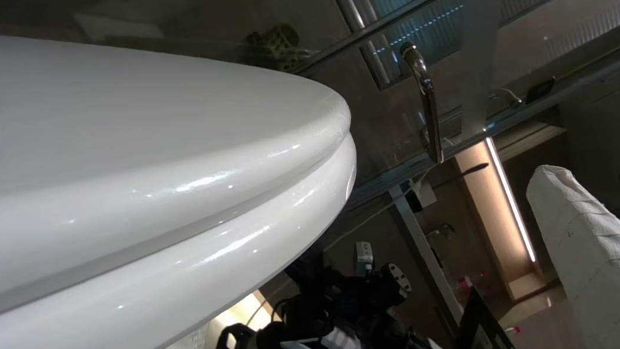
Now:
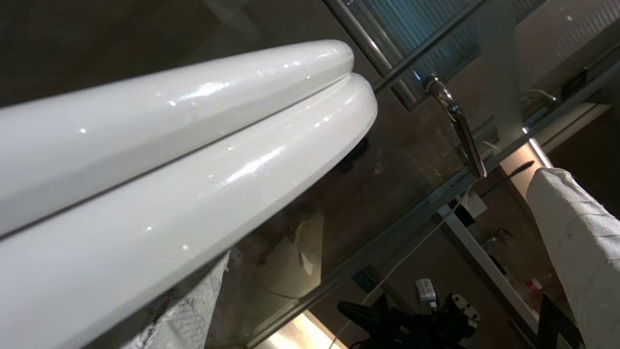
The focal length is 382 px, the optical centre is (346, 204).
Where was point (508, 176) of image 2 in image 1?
[462, 174]
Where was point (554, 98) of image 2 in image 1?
[519, 100]
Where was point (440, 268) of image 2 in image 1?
[381, 249]
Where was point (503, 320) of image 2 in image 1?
[431, 308]
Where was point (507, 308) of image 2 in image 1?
[437, 298]
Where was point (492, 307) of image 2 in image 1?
[423, 294]
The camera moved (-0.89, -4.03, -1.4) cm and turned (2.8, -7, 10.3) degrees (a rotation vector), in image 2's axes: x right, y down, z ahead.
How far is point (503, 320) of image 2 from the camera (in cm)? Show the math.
Same point in image 1: (431, 308)
Lens distortion: small
Without the rotation = (431, 308) rotated by (-2.8, 7, -10.3) degrees = (503, 311)
Parallax in y = 311 - 320 = -9 px, too small to triangulate
Depth ≈ 140.3 cm
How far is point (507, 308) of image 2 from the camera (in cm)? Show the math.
Same point in image 1: (437, 298)
Lens distortion: small
Without the rotation = (437, 298) rotated by (-2.8, 7, -10.3) degrees = (508, 299)
Parallax in y = 299 - 308 = -9 px, too small to triangulate
Depth ≈ 139.4 cm
